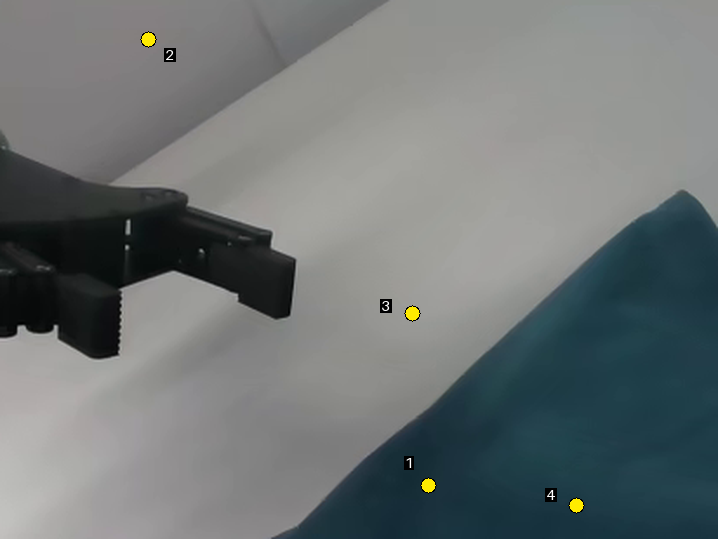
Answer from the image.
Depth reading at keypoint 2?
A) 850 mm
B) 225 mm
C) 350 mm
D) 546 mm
A) 850 mm
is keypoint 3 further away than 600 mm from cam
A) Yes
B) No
B) No
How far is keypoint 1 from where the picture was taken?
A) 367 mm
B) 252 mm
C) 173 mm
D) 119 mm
A) 367 mm
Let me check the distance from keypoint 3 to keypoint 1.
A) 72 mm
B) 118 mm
B) 118 mm
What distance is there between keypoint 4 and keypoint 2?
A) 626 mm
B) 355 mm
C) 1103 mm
A) 626 mm
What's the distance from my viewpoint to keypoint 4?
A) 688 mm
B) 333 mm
B) 333 mm
